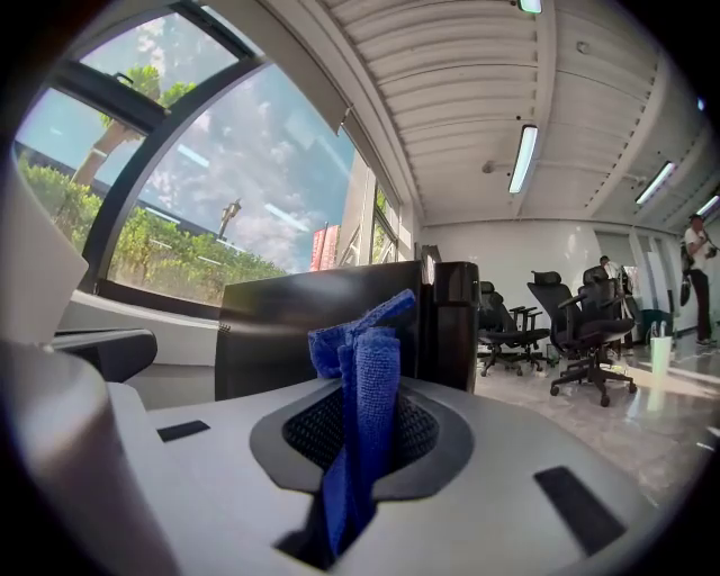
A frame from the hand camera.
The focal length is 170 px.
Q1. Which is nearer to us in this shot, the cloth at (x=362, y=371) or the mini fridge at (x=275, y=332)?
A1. Looks like the cloth.

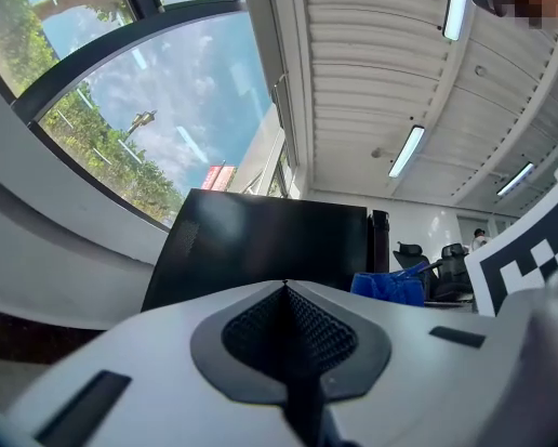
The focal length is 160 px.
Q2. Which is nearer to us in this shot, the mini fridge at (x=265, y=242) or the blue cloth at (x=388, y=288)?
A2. Looks like the blue cloth.

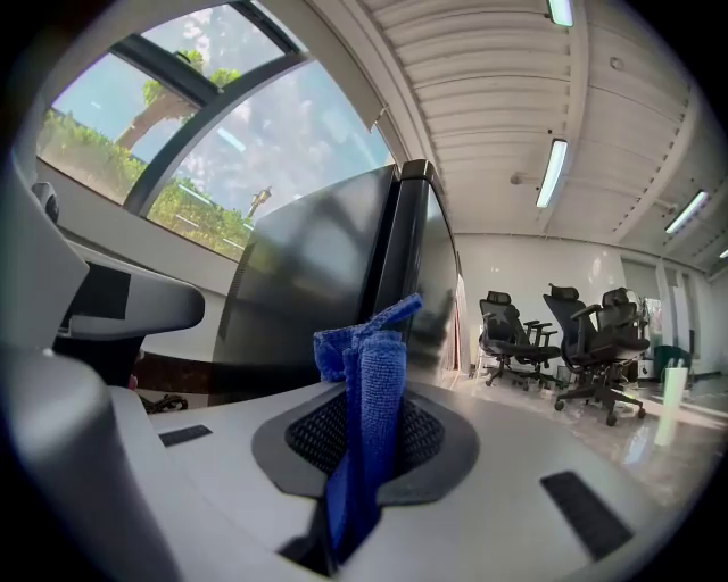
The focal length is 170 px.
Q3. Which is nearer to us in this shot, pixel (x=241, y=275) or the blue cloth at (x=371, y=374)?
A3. Looks like the blue cloth at (x=371, y=374).

